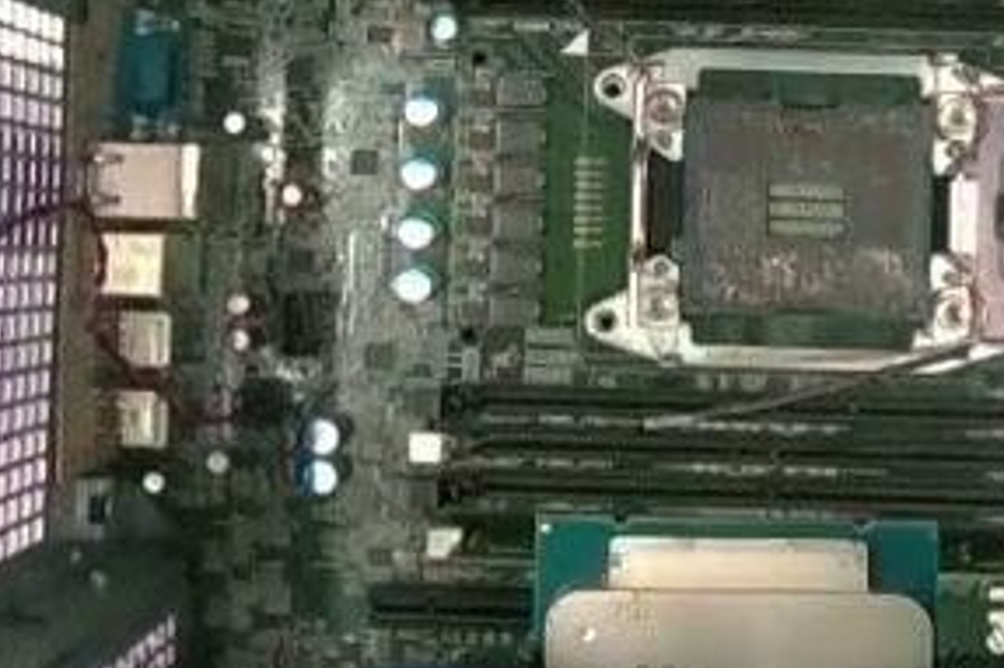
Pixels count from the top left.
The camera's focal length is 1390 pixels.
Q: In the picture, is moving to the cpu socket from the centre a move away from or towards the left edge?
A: away from
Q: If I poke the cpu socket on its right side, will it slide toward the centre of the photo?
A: yes
